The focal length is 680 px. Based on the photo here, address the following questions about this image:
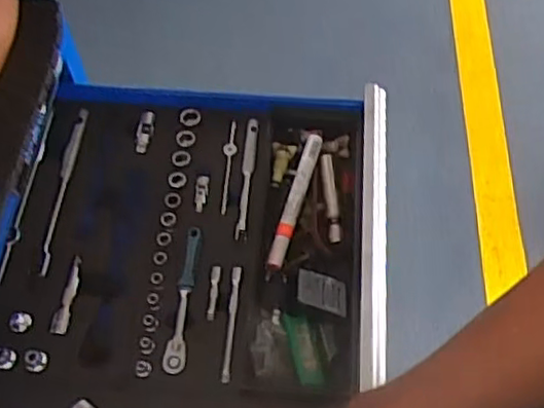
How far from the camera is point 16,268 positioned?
603 millimetres

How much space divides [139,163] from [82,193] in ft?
0.198

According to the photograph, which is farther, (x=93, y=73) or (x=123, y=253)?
(x=93, y=73)

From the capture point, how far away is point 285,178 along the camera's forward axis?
26.35 inches

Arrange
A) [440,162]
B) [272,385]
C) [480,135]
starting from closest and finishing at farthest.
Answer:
1. [272,385]
2. [480,135]
3. [440,162]

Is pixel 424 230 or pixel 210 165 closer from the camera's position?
pixel 210 165

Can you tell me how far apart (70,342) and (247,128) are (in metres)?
0.259

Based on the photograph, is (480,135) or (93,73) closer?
(480,135)

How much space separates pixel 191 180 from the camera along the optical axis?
63.8 centimetres

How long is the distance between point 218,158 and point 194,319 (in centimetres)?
16.3

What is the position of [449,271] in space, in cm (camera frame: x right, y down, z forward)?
(61.4, 23.4, 231.6)

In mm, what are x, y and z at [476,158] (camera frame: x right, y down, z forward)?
(550, -122, 1800)

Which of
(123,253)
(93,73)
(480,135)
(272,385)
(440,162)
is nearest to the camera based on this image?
(272,385)

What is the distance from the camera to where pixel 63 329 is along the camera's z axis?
575mm

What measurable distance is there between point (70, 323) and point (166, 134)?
0.205 m

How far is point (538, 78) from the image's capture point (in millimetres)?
1884

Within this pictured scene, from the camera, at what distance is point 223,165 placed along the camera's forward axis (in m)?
0.650

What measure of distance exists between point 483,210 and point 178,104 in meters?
1.154

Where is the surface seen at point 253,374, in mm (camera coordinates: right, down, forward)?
(-15, 137, 545)

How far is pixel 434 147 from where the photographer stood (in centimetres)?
220.1

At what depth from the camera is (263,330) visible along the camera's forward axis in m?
0.584

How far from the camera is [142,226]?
24.42 inches

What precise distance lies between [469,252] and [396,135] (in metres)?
0.503
